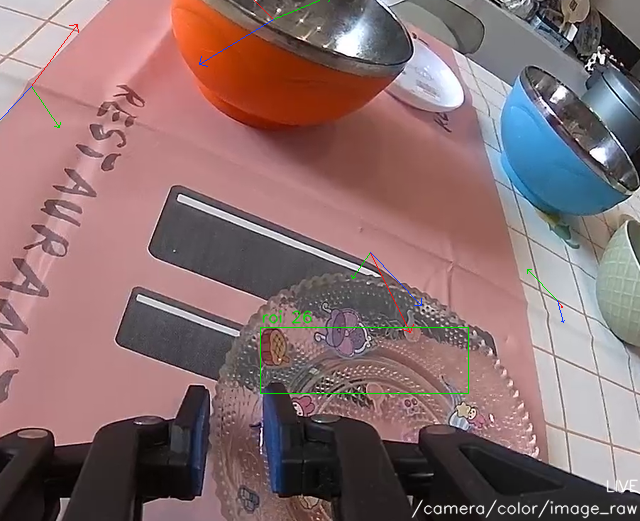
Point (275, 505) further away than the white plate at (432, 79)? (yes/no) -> no
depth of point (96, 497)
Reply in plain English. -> Its depth is about 7 cm.
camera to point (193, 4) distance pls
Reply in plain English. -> That's 21 cm.
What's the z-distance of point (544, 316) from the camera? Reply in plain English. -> 31 cm from the camera.
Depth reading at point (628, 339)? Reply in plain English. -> Depth: 33 cm.
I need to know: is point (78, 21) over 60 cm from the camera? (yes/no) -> no
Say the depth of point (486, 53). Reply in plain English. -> Close to 149 cm.
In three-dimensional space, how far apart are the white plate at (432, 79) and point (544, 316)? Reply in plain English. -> The distance is about 22 cm.
